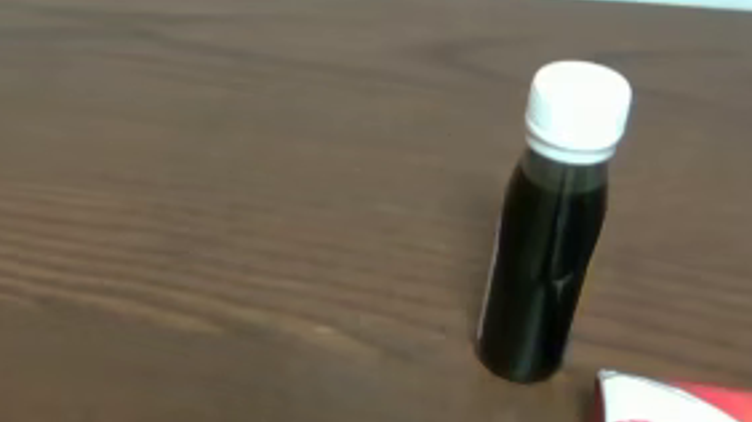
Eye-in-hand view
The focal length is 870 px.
I'm wondering whether the bottle is less wide than 7 centimetres. Write 1 for yes and 0 for no.
1

distance camera the bottle
Roughly is fine. Say it as you would aloud.
twenty-five centimetres

